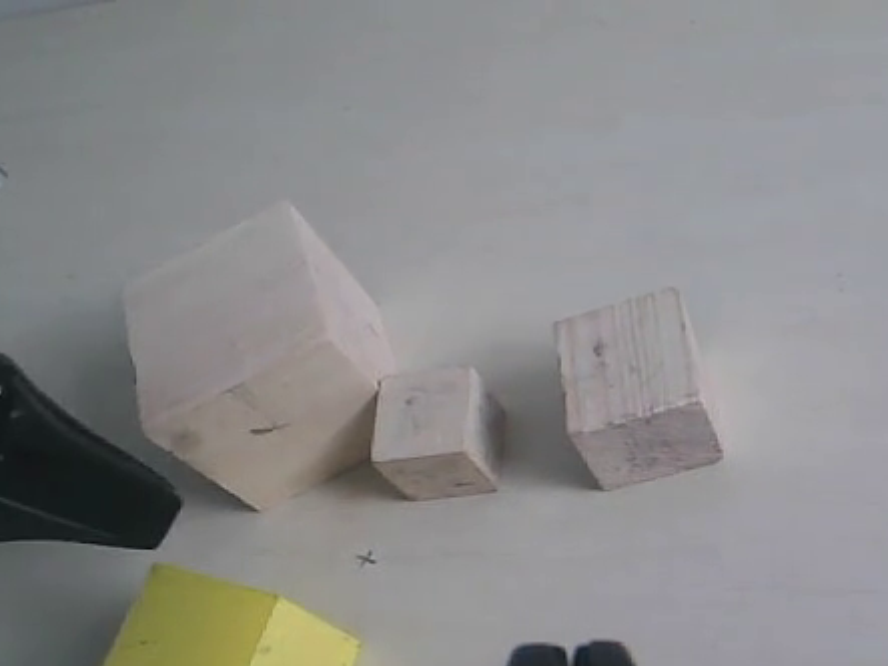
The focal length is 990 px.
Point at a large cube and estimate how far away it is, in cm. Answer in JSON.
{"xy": [261, 352], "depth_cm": 37.2}
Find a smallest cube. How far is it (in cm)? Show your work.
Position in the image: (437, 430)
Edges: (375, 433), (504, 433)
Apparent size = 504 - 375 = 129 px
Real size ≈ 5.3 cm
Depth = focal length * real size / apparent size = 990 * 5.3 / 129 = 40.7 cm
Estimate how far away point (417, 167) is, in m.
0.504
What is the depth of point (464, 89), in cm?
51.8
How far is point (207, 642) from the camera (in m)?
0.343
